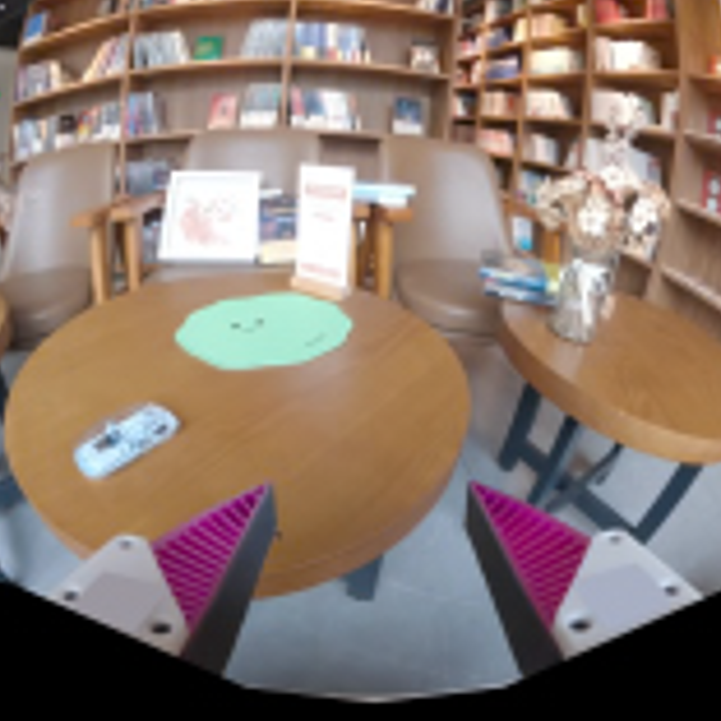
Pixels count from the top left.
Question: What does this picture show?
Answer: A gripper with pink ribbed fingers faces a round wooden table holding a green mat, a pale patterned object and a standing sign, with chairs and bookshelves behind it.

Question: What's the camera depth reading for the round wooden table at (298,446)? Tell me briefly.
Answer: It's 14.5 in away.

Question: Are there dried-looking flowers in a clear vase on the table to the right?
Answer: Yes, a clear vase of dried-looking flowers stands on the right-hand table.

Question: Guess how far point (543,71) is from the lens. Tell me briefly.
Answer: Roughly 89.2 in.

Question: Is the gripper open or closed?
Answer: It is open.

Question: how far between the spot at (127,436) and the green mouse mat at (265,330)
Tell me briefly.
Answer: That's roughly 10.7 in.

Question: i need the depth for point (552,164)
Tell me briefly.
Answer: Its depth is about 98.9 in.

